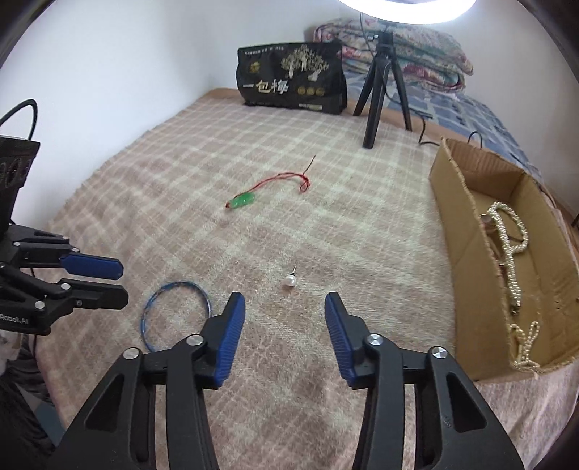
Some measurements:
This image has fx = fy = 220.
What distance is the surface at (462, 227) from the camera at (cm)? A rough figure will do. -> 14 cm
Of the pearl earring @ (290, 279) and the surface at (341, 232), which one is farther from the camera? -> The surface at (341, 232)
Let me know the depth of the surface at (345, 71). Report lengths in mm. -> 770 mm
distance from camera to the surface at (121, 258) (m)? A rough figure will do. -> 0.20 m
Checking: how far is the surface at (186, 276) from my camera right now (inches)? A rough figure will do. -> 7 in
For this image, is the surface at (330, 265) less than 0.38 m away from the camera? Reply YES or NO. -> YES
